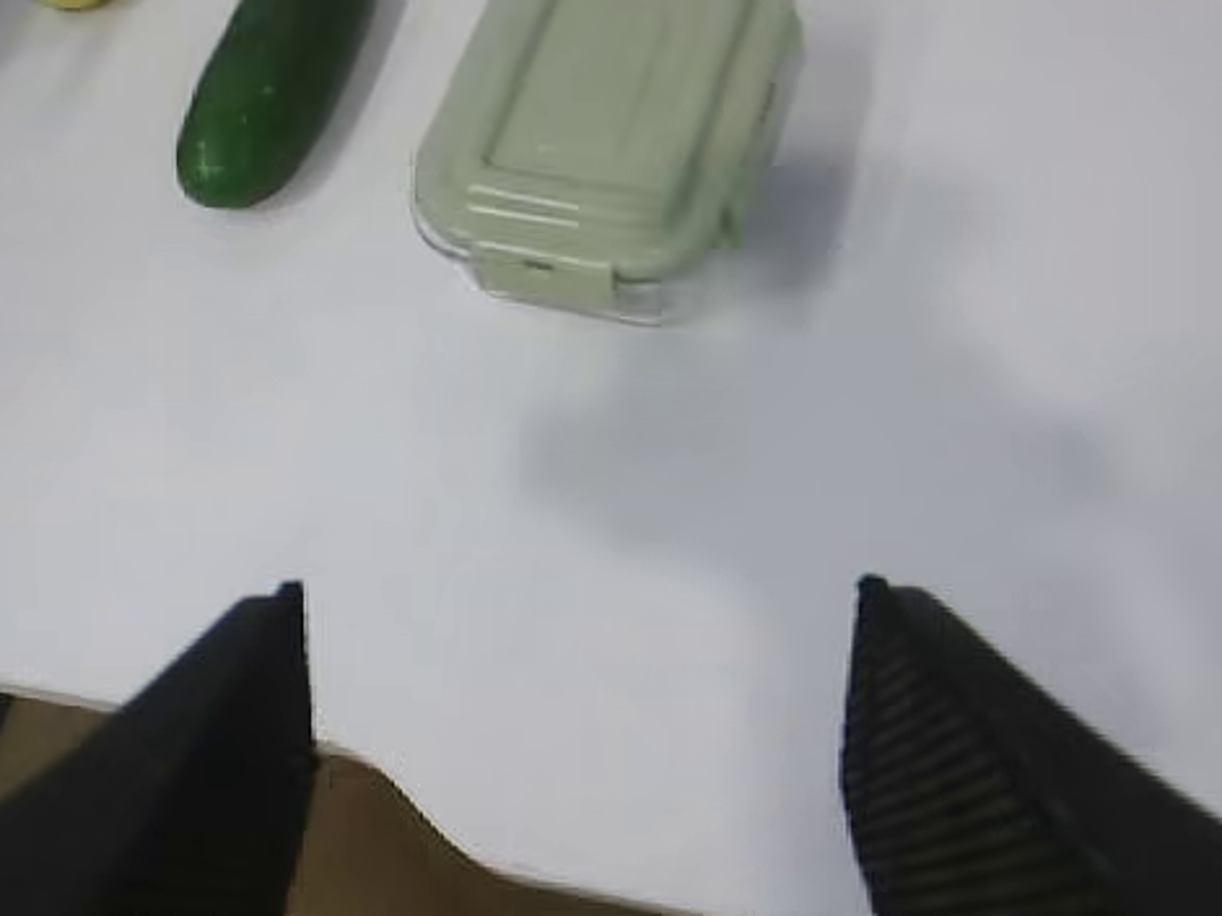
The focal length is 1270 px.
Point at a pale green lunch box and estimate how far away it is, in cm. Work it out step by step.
Position in the image: (598, 144)
Opposite edges: (462, 58), (764, 167)
Apparent size = sqrt((764 - 462)^2 + (167 - 58)^2) = 321 px
Physical size: about 10.6 cm
Depth = focal length * physical size / apparent size = 1270 * 10.6 / 321 = 41.9 cm
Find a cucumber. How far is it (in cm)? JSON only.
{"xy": [276, 73], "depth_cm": 46.5}
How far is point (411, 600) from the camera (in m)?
0.40
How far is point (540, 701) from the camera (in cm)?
37.6
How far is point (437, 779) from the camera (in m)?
0.37
